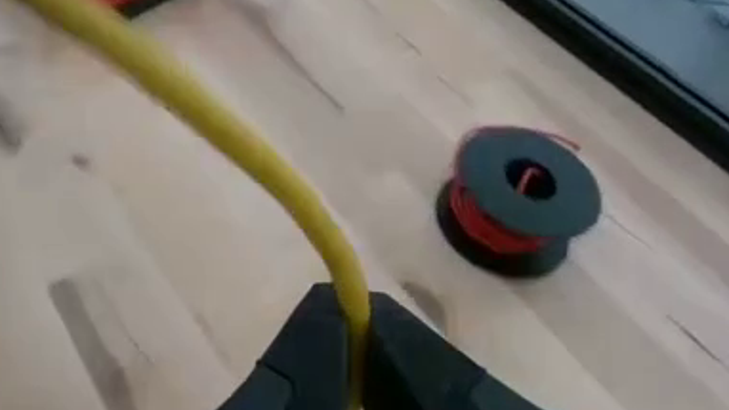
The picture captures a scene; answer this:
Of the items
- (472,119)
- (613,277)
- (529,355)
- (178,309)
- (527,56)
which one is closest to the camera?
(178,309)

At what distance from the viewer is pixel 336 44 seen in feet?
1.253

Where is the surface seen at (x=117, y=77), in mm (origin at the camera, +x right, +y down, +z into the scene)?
(-133, -69, 321)

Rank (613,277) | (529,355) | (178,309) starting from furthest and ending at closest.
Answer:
(613,277) > (529,355) > (178,309)

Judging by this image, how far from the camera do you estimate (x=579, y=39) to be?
430 mm

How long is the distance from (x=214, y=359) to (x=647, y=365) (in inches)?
7.34

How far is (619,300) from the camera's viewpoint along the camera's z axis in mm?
302

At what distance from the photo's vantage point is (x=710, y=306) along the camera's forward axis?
31.4cm

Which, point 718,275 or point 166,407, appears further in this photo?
point 718,275

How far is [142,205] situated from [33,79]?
10.3 cm

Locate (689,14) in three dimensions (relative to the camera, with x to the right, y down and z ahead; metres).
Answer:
(1.063, -0.630, 2.173)

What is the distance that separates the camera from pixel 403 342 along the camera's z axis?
0.277 ft

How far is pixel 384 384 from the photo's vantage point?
3.28 inches

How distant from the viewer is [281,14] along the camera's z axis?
0.391 metres

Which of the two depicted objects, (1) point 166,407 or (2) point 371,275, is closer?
(1) point 166,407

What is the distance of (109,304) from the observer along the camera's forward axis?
238 mm

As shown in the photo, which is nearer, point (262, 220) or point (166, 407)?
point (166, 407)

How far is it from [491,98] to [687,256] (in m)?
0.135

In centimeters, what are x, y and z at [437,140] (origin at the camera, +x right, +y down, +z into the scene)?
(3.9, -3.5, 34.6)

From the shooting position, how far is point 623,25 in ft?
6.678

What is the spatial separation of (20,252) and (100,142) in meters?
0.071

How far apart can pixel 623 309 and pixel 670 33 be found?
2.047 metres

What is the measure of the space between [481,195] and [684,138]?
0.614ft
